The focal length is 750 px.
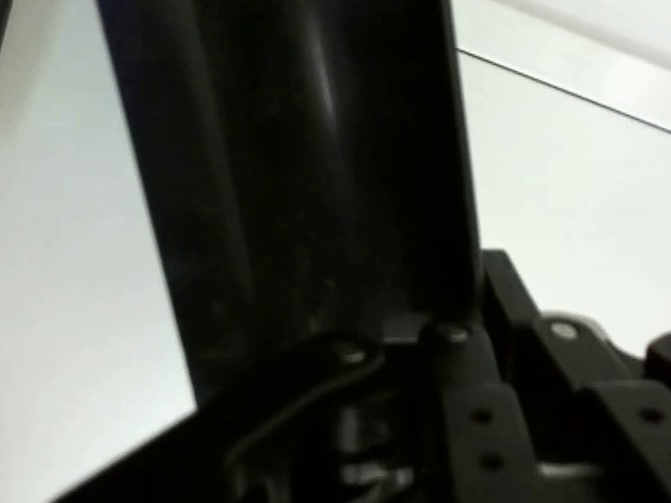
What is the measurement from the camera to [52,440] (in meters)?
0.734

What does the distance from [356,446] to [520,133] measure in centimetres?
58.5

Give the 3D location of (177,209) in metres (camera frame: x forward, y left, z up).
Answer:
(0.143, 0.030, 0.008)

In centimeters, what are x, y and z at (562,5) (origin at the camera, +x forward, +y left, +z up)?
(63.1, -19.3, 21.0)

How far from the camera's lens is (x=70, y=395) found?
719mm

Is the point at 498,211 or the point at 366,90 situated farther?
the point at 498,211

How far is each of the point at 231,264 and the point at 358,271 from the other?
1.08 inches

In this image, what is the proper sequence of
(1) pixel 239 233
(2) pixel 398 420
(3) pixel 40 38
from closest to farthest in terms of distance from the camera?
(2) pixel 398 420
(1) pixel 239 233
(3) pixel 40 38

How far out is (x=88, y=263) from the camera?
0.678m

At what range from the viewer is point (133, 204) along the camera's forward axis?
0.657 meters

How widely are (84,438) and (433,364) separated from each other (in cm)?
68.7

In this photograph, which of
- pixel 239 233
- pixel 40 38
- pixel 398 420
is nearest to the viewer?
pixel 398 420

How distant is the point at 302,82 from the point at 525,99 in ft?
1.797

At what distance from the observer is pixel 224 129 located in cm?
14.6

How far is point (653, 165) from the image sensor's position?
0.671 metres

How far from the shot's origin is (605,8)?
63.0cm

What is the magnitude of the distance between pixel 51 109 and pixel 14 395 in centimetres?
28.2

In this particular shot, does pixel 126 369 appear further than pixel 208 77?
Yes

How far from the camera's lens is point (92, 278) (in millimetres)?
682

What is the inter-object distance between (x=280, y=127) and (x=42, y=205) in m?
0.565

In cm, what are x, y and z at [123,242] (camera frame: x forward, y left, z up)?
(67.0, 19.1, 0.8)

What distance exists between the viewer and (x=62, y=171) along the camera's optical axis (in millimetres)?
649

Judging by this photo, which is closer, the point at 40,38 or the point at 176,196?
the point at 176,196
